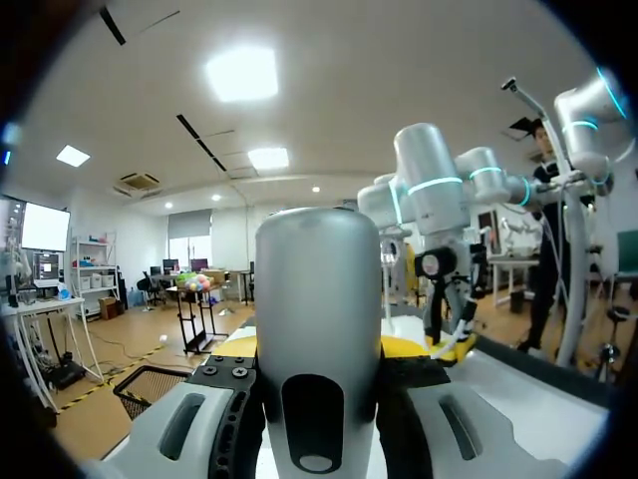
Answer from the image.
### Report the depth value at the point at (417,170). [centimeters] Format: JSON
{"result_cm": 29.5}

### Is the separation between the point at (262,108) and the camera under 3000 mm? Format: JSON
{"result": true}

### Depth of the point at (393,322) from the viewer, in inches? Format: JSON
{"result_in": 24.5}

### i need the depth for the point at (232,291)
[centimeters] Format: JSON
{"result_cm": 460.9}

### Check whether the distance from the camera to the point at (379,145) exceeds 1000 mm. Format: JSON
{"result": true}

